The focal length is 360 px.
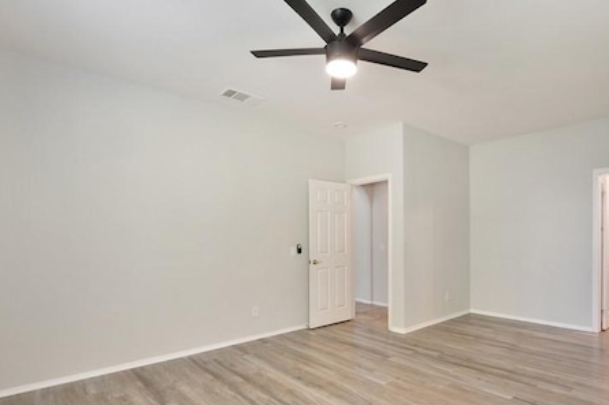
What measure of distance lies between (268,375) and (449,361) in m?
1.84

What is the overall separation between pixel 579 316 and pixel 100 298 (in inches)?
229

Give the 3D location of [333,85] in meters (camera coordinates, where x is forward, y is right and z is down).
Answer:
(2.91, 0.25, -0.91)

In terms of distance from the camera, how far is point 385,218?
6790 millimetres

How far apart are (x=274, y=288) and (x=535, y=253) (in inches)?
153

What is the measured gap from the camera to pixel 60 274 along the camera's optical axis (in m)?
3.49

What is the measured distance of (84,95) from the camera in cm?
376

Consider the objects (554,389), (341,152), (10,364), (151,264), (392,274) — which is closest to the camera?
(554,389)

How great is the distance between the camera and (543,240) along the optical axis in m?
4.83

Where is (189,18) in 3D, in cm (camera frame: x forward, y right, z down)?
(280, -78, -128)

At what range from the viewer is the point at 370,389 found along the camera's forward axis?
2.89 m

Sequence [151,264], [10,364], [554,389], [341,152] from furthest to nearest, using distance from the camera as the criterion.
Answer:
[341,152] > [151,264] > [10,364] > [554,389]

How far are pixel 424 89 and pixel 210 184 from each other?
8.60 ft

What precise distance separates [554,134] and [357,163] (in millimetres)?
2882

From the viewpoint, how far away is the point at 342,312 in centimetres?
527

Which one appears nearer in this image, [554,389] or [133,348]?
[554,389]

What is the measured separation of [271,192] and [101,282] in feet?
7.00

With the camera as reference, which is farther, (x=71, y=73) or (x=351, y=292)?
(x=351, y=292)

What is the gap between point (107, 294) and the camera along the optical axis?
368 cm

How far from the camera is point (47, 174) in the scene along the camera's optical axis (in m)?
3.54

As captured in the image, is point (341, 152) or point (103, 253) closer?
point (103, 253)

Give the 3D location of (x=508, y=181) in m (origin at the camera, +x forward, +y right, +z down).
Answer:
(5.33, 3.25, -0.33)

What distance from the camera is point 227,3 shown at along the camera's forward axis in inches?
102
